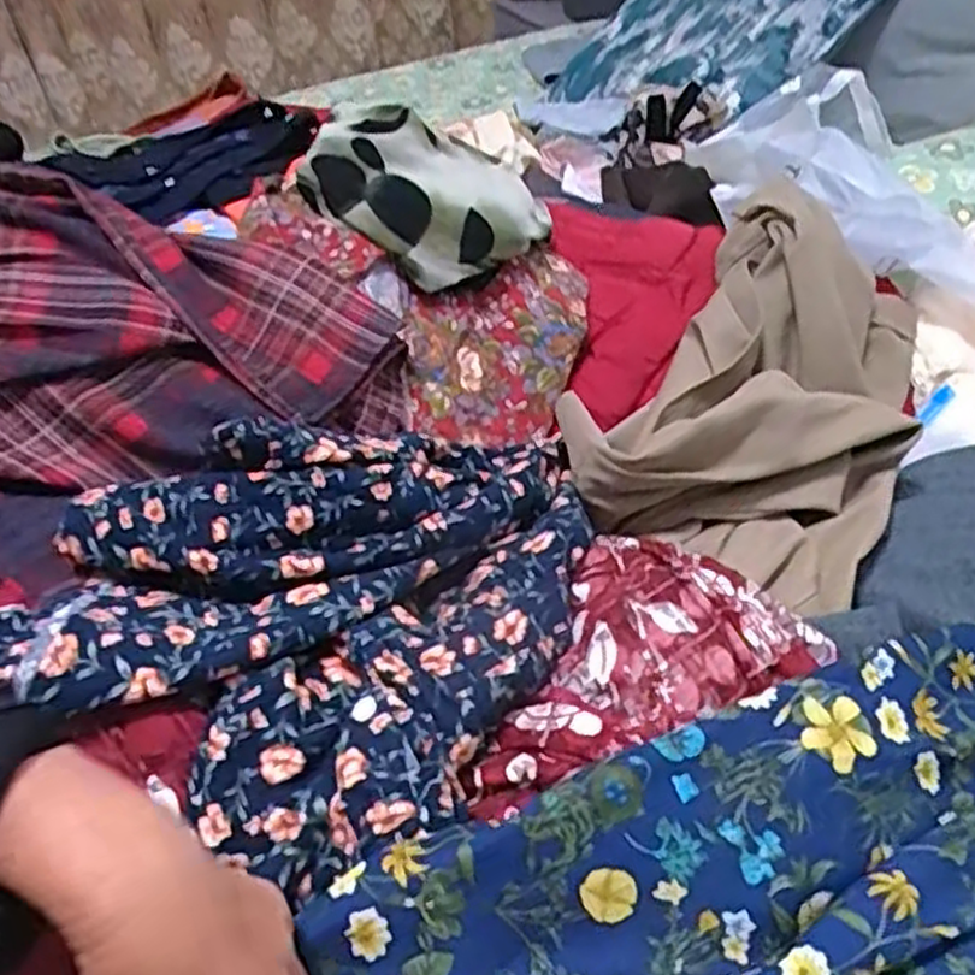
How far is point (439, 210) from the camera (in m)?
0.678
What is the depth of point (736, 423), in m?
0.584
